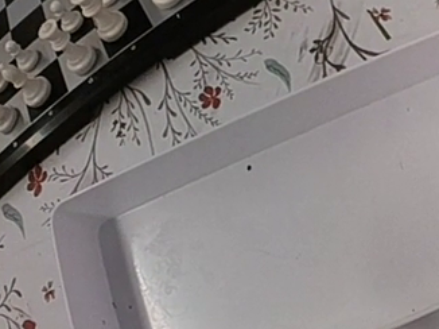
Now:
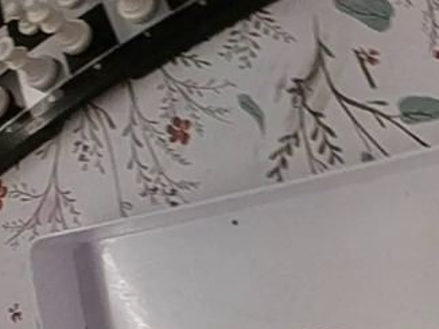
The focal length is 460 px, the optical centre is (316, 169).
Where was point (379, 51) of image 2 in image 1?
[389, 9]
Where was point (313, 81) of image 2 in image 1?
[332, 40]
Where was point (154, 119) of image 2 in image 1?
[187, 91]
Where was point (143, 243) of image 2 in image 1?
[177, 202]
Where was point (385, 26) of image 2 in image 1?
out of view
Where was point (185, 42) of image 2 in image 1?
[212, 21]
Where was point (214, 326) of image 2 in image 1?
[250, 276]
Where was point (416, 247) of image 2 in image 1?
out of view
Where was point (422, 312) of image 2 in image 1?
out of view
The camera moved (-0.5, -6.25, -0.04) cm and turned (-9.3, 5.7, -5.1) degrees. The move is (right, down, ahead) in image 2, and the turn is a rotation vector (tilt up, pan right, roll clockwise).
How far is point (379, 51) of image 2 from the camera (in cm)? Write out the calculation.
Match in image 1: (389, 9)
Lens distortion: too large to triangulate
Estimated depth ≈ 22.4 cm
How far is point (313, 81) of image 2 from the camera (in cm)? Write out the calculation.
Match in image 1: (332, 40)
Lens distortion: small
Corrected for the turn = (332, 40) rotated by (9.3, -5.7, 5.1) degrees = (301, -45)
Disparity in y = -45 - 81 = -126 px
Pixels from centre = -45 - 169 = -214 px
Depth = (focal length × move down - pixels from centre × move ahead) / disparity = (460 × (-6.25) - (-214) × (-0.04)) / (-126) = (-2875 - 8.56) / (-126) = -2883.56 / (-126) = 22.9 cm
